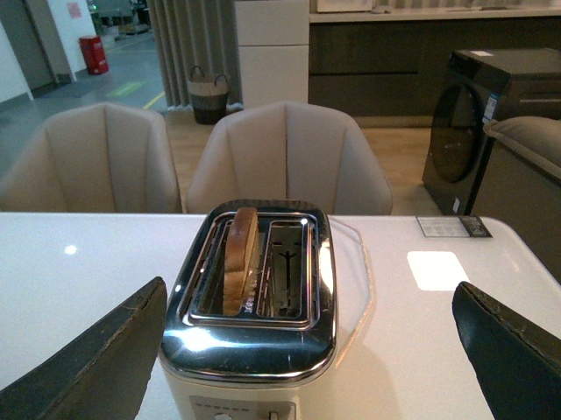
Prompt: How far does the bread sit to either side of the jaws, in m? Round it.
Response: 0.05 to the left

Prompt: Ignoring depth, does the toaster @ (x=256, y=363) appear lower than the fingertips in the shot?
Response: yes

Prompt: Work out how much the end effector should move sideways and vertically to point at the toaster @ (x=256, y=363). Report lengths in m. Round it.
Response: 0.03 to the left and 0.16 down

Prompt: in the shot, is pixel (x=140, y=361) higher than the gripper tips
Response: no

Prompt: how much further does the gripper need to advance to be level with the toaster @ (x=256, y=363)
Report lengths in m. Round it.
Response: 0.10

